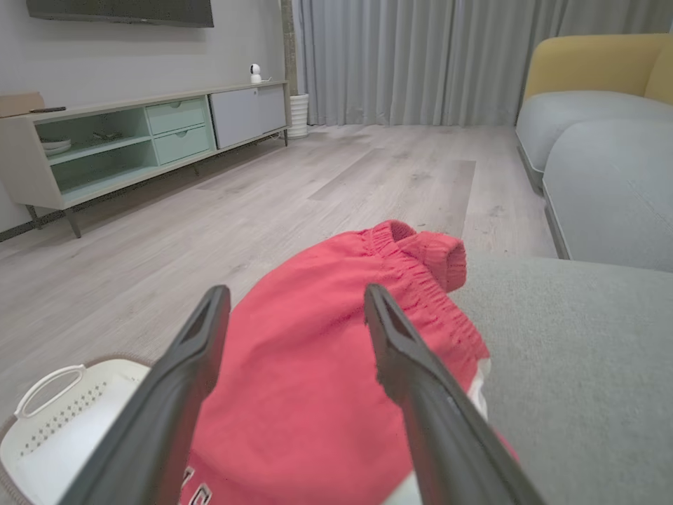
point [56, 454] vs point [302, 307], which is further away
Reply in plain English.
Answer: Depth comparison of point [56, 454] and point [302, 307]: the farther is point [56, 454].
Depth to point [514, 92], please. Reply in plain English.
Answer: The estimated depth of point [514, 92] from the camera is 3194 millimeters.
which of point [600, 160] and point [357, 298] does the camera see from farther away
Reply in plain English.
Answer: Of the pair point [600, 160] and point [357, 298], the one farther out is point [600, 160].
